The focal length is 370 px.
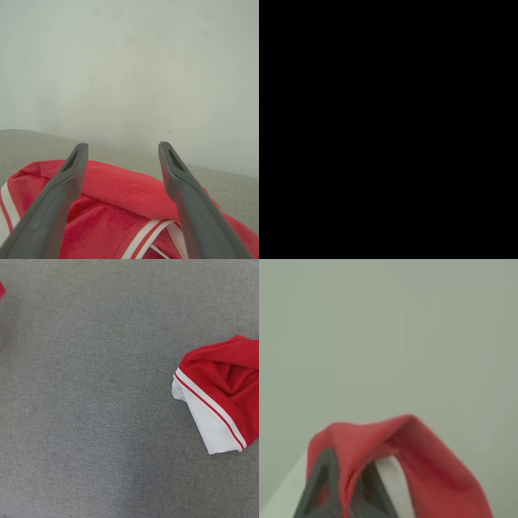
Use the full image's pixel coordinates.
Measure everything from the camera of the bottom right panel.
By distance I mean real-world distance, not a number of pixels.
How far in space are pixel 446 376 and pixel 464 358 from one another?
0.030 m

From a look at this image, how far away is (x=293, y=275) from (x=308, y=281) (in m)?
0.022

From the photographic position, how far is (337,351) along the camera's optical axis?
1.654ft

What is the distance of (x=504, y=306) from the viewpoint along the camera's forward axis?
0.467 meters

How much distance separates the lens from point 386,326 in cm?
48.9

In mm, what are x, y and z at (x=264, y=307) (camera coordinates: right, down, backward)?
(-170, -111, -503)

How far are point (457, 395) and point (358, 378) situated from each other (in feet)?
0.429

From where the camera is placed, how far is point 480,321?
0.474 m

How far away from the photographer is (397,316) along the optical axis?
0.484m

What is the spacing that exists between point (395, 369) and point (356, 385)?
5.7 cm

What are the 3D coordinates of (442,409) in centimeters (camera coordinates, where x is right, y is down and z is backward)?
(7.0, 2.9, -50.4)

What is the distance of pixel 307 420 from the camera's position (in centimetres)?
53.3

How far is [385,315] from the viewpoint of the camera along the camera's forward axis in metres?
0.486

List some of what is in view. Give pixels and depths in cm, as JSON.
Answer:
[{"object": "white wall", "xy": [374, 274], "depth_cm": 47.7}]

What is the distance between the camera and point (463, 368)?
1.601 ft
